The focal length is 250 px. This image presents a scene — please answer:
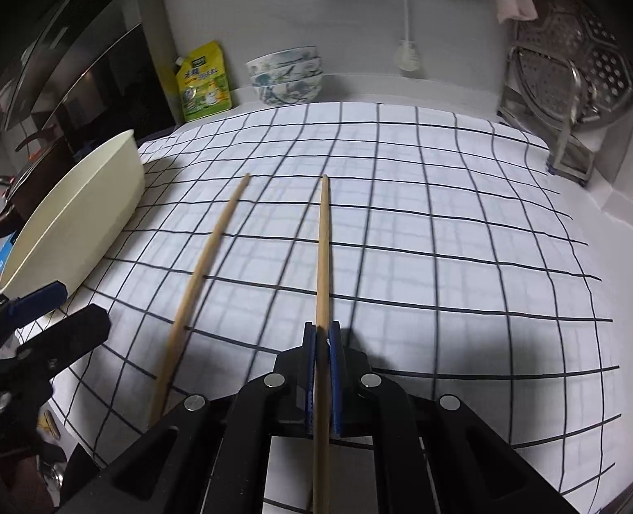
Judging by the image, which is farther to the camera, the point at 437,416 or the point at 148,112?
the point at 148,112

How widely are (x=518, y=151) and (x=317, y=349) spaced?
1.035 ft

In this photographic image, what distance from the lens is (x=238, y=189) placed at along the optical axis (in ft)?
0.728

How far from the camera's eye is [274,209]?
20.0 centimetres

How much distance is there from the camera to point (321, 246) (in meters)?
0.166

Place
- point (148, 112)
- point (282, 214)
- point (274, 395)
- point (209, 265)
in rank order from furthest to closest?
point (148, 112) > point (282, 214) > point (209, 265) > point (274, 395)

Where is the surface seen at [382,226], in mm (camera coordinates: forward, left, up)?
(173, -47, 22)

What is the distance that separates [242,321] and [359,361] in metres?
0.078

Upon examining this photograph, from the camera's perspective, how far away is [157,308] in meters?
0.152

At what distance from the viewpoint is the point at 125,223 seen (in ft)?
0.720

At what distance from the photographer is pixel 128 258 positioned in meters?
0.193

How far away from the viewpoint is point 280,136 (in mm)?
291

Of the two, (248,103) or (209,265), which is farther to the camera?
(248,103)

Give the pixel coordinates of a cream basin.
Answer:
[86,207]

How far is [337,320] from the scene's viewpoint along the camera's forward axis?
0.439 ft

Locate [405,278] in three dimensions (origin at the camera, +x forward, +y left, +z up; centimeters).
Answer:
(14.4, -5.3, -1.2)

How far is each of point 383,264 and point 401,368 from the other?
6.5cm

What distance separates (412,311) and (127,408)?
0.190 metres
